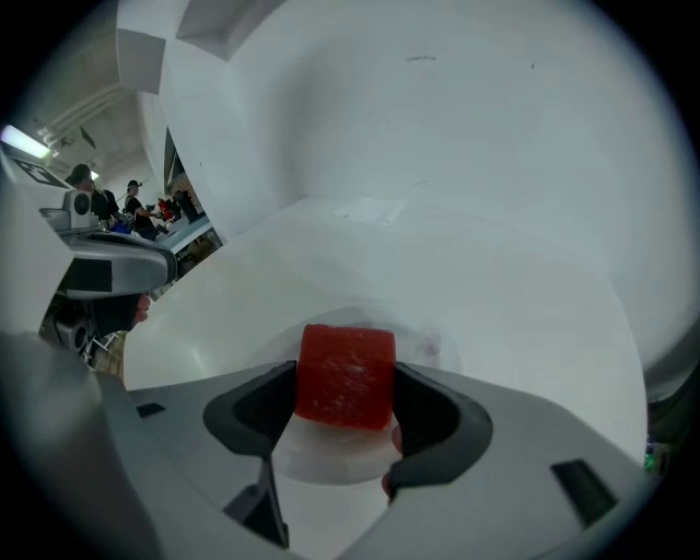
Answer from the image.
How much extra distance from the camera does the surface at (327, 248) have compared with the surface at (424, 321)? Roughly 11.0 cm.
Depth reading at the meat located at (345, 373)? Roughly 8.5 cm.
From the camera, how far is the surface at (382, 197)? Roughly 35.0 cm.
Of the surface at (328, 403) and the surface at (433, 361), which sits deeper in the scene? The surface at (433, 361).
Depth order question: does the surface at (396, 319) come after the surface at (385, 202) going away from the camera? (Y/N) N.
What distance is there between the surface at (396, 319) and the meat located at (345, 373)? Roughly 7.5 cm.
